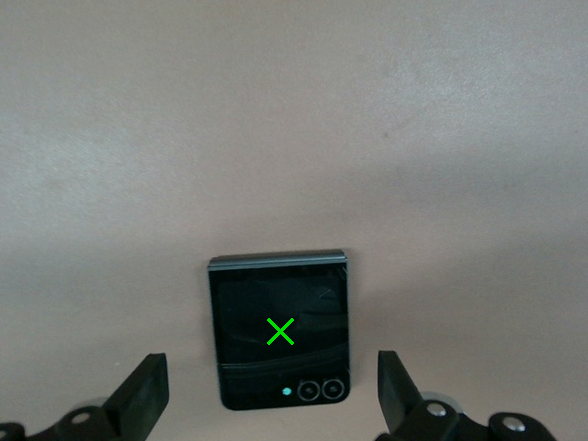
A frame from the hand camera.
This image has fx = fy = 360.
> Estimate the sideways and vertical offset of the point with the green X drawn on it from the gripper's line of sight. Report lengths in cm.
0.2 cm to the right; 0.5 cm up
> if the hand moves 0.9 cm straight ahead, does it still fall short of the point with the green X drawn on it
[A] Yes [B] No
A
